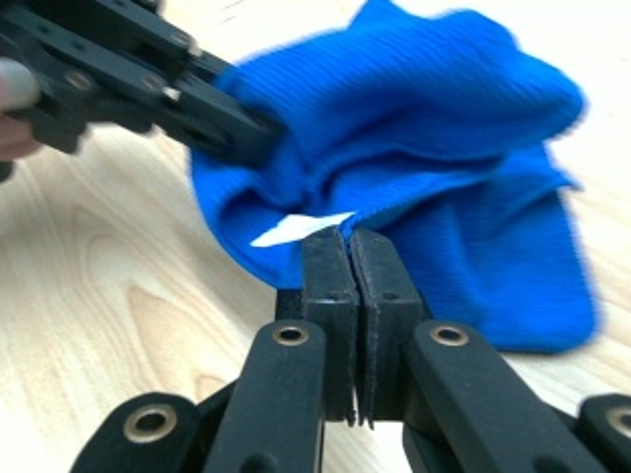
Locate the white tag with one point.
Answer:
(298, 229)

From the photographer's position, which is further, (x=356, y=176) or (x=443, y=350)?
(x=356, y=176)

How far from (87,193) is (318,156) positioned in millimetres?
152

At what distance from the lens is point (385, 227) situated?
0.152 metres

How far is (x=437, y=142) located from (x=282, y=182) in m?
0.056

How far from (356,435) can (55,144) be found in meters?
0.145

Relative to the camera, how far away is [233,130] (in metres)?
0.148

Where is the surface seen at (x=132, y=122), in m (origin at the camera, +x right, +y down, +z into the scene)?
(-0.062, -0.039, 0.147)

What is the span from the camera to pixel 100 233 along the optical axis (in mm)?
216

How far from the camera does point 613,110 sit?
225mm

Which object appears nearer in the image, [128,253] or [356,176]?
[356,176]

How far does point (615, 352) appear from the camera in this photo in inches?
5.93

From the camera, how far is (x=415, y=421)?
0.070m

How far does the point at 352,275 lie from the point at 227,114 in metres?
0.083

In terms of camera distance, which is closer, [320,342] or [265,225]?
[320,342]

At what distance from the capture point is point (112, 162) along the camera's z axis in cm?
25.1

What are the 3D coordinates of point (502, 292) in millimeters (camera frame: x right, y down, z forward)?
(69, 21, 164)

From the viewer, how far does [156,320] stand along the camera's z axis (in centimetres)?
18.0
